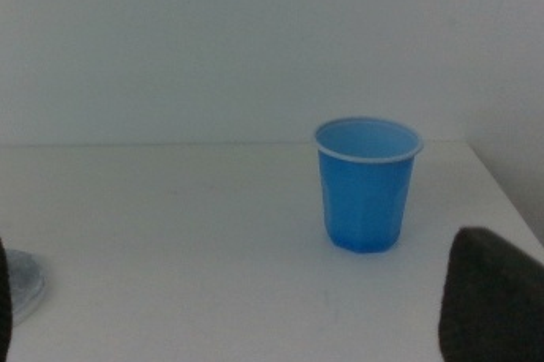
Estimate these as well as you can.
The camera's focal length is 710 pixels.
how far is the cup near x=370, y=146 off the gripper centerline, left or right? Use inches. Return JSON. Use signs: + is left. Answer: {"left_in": -4.7}
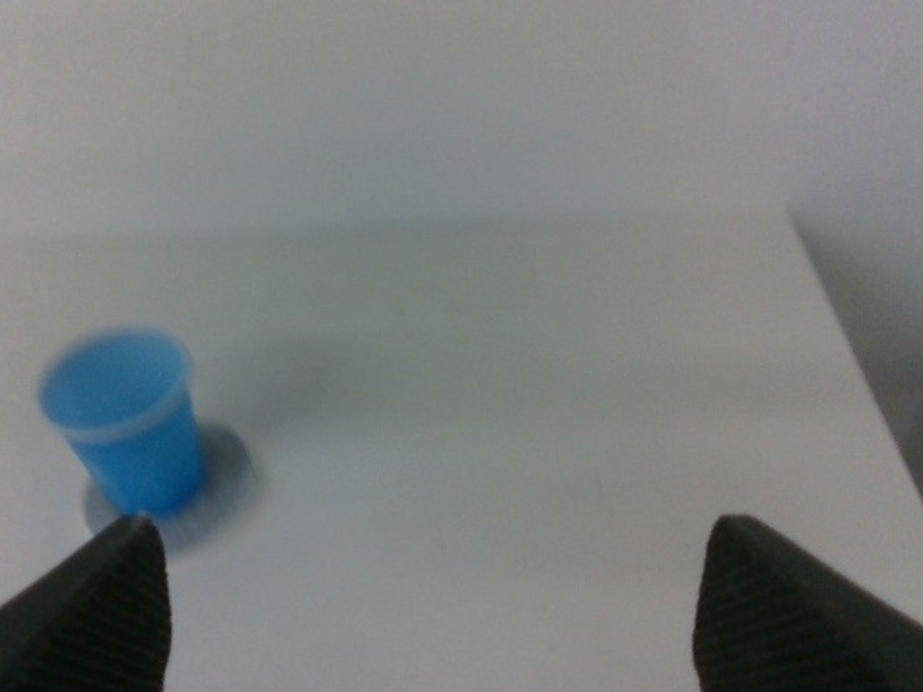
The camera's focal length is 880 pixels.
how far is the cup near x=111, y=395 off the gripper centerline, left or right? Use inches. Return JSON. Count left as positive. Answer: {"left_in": 5.4}
